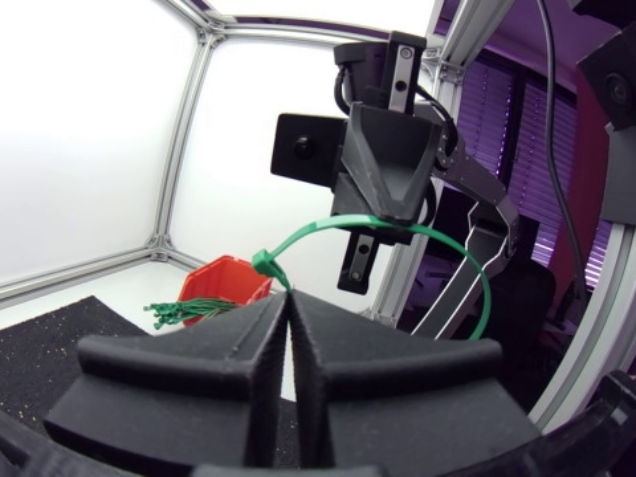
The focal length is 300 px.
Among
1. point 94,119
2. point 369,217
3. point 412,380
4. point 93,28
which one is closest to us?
point 412,380

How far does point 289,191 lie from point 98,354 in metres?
0.78

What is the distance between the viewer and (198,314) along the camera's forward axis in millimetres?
530

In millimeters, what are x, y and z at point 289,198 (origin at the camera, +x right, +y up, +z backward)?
(-77, 109, -807)

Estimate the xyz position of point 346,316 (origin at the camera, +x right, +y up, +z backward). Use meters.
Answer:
(0.007, -0.019, -0.073)

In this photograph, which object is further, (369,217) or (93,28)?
(93,28)

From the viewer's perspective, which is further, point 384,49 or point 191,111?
point 191,111

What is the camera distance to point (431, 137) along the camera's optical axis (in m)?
0.14

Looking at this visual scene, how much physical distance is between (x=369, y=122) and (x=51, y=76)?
2.080 feet

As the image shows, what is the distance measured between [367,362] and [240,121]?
0.86 m

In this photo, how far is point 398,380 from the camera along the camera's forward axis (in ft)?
0.13

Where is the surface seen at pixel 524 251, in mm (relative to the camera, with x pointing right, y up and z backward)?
(1293, -103, -1561)

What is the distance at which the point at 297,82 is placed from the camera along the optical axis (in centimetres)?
74.6

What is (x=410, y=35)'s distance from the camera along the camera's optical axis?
130 mm

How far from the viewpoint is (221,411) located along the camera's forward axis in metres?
0.04

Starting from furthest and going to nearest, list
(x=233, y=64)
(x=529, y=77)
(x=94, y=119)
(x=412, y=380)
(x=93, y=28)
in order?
(x=529, y=77) → (x=233, y=64) → (x=94, y=119) → (x=93, y=28) → (x=412, y=380)

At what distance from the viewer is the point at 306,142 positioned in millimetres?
188

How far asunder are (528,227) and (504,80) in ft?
4.76

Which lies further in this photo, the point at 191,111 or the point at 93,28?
the point at 191,111

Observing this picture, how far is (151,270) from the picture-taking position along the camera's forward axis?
2.557 feet

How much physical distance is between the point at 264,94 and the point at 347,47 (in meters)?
0.64

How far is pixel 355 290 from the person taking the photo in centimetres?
20.1

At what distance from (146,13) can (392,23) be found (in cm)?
62.1
